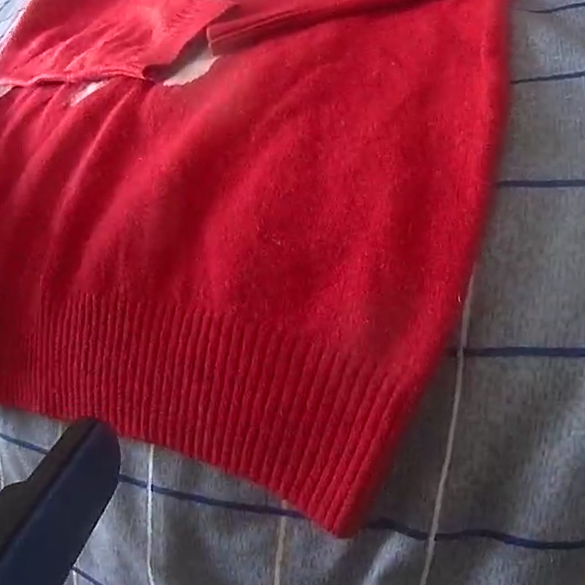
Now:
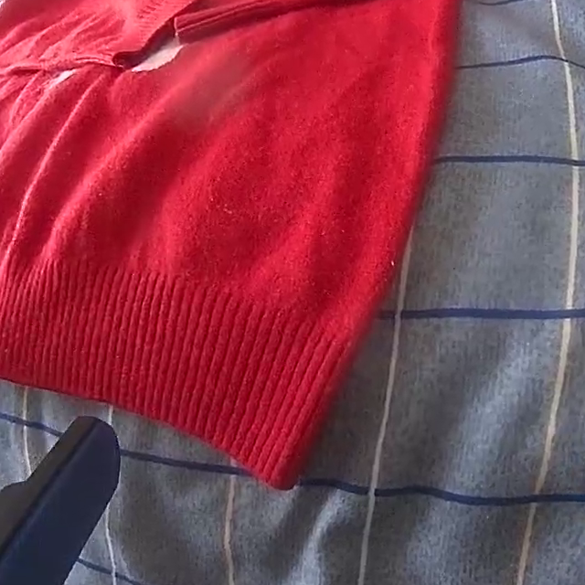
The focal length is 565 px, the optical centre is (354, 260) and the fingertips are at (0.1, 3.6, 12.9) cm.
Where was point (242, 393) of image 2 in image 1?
[300, 438]
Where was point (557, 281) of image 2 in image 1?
out of view
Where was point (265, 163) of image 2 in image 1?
[314, 187]
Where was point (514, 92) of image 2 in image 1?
[573, 110]
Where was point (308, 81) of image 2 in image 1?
[354, 97]
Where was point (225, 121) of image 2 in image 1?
[267, 140]
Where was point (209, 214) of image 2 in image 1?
[256, 244]
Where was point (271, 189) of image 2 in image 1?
[323, 217]
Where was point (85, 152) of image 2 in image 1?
[117, 172]
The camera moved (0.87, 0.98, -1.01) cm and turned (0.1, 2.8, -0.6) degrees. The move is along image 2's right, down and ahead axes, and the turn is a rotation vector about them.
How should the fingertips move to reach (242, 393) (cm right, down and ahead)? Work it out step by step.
Same point in image 1: (300, 438)
Lens distortion: small
Corrected for the turn = (300, 438) rotated by (-0.1, -2.8, 0.6) degrees = (270, 439)
Parallax in y = 439 − 393 = 46 px
Pixels from centre = 439 − 260 = 179 px
Depth = (focal length × move down − pixels from centre × move ahead) / parallax = (565 × 0.98 − 179 × (-1.01)) / 46 = (553.7 − (-180.79)) / 46 = 734.49 / 46 = 16.0 cm
Right of the camera ≈ -3.3 cm
Down from the camera ≈ 3.9 cm
From the fingertips = (right, down, depth) − fingertips = (-3.3, 3.9, 16.0) − (0.1, 3.6, 12.9) = (-3.4, 0.3, 3.1) cm
Between the fingers? no
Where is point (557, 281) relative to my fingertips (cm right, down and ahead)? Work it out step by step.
Same point in image 1: out of view, so can't triangulate
Depth ≈ 14.9 cm
Right of the camera ≈ 5.6 cm
Down from the camera ≈ 0.6 cm
From the fingertips = (right, down, depth) − fingertips = (5.6, 0.6, 14.9) − (0.1, 3.6, 12.9) = (5.5, -3.0, 2.0) cm
Between the fingers? no
